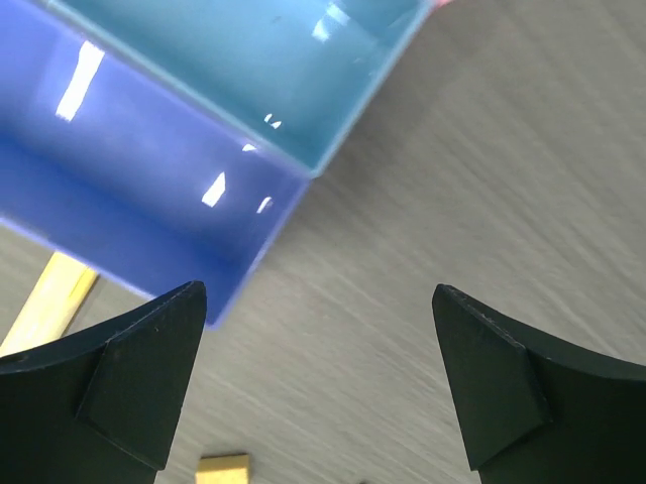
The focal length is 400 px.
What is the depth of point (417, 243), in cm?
23.2
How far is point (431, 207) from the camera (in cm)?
22.7
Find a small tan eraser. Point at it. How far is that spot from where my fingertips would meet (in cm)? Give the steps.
Where the fingertips would meet: at (317, 289), depth: about 14.9 cm
Small tan eraser: at (229, 469), depth: about 25.0 cm
Ahead = object depth - fingertip depth = 25.0 - 14.9 = 10.1 cm
Right of the fingertips: about -5.8 cm
Down from the fingertips: about 12.7 cm
Straight-line distance = sqrt(ahead^2 + right^2 + down^2) = sqrt(10.1^2 + (-5.8)^2 + 12.7^2) = 17.2 cm
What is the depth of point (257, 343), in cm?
24.0
